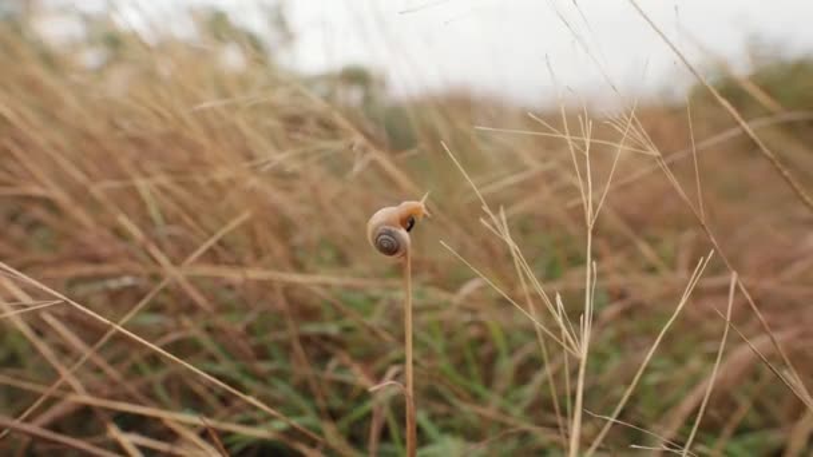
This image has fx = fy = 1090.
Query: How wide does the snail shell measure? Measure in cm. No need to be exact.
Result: 1 centimeter.
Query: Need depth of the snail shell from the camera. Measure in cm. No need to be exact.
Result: 27 centimeters.
